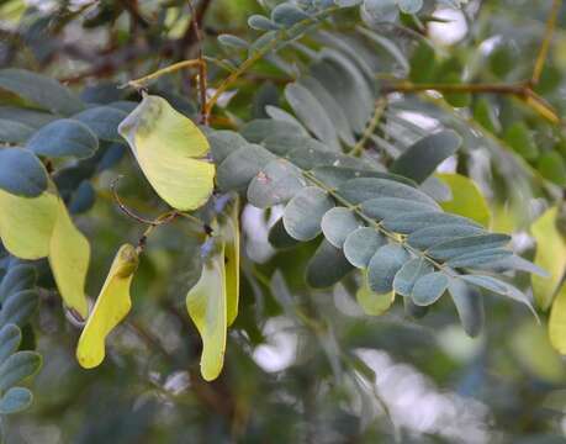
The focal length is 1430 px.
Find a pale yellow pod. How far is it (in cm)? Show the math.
Pixel: (210, 315)
Opposite edges: (210, 260), (211, 380)
Apparent span = √((211 - 210)² + (380 - 260)²) = 120 px
Actual span ≈ 4.1 cm
Distance = focal length · actual span / apparent span = 1430 · 4.1 / 120 = 48.9 cm
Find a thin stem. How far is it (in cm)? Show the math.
Pixel: (483, 89)
Opposite edges: (384, 85), (553, 107)
Apparent span = √((553 - 384)² + (107 - 85)²) = 170 px
Actual span ≈ 8.3 cm
Distance = focal length · actual span / apparent span = 1430 · 8.3 / 170 = 69.8 cm
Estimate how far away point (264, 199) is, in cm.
50.7
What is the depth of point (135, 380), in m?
0.816
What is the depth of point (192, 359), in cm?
79.5
